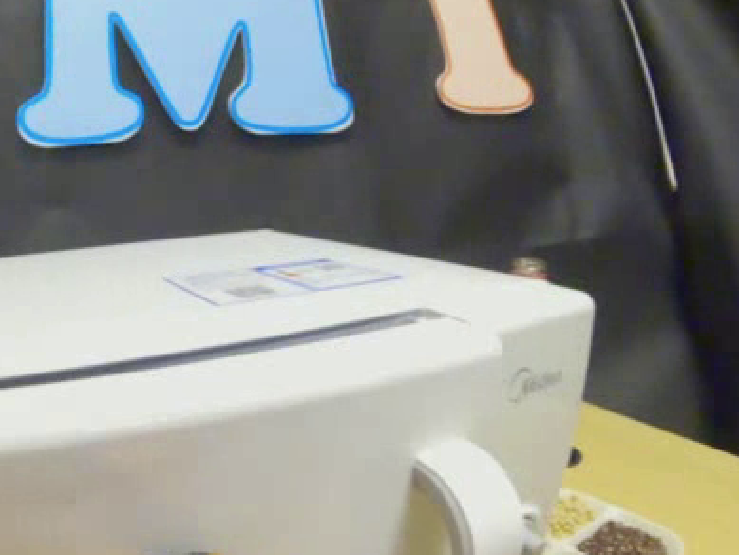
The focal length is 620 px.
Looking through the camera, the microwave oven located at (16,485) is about 11.1 cm away.
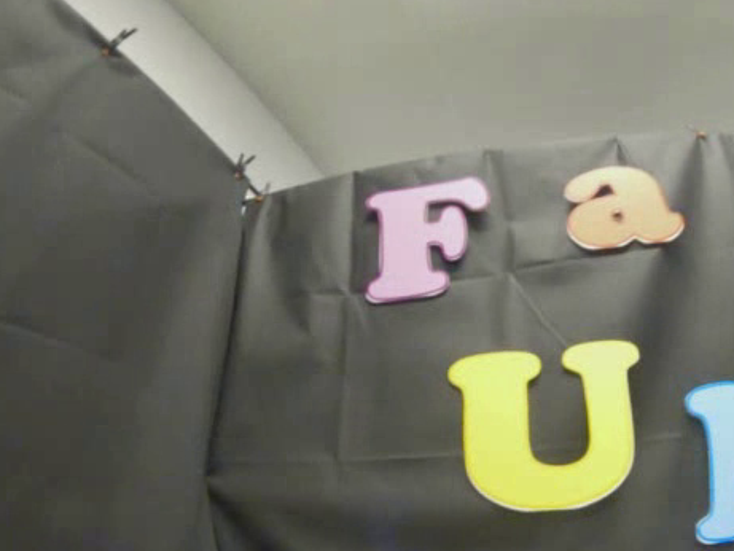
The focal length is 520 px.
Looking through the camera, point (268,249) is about 130.2 cm away.
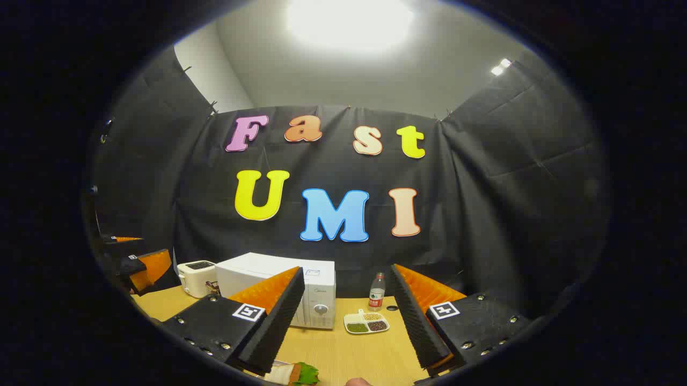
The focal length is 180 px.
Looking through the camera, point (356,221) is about 88.6 cm away.
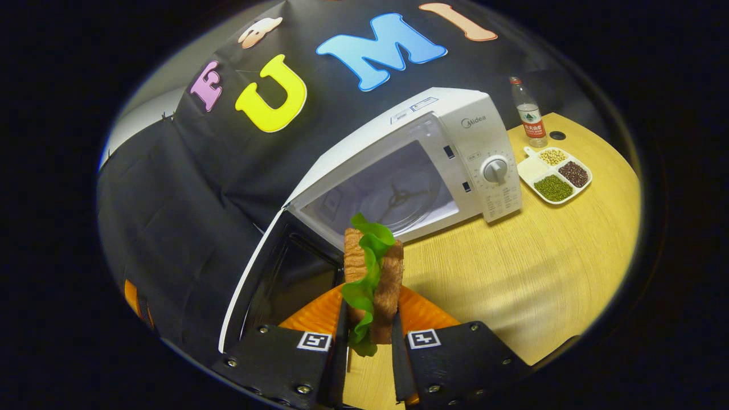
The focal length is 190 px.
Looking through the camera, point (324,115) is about 53.8 cm away.
